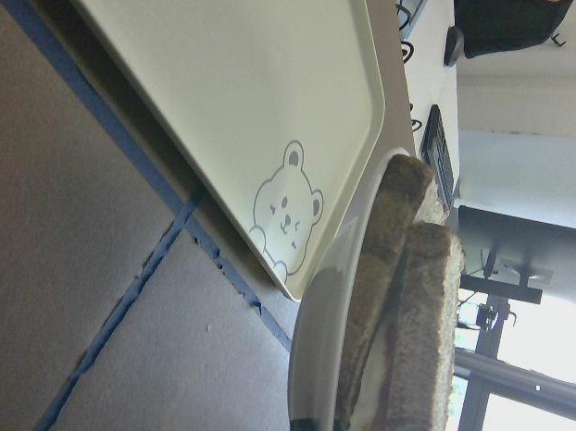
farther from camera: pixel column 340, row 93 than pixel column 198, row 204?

yes

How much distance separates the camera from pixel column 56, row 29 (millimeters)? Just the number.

183

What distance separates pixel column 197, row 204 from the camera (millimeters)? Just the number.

275

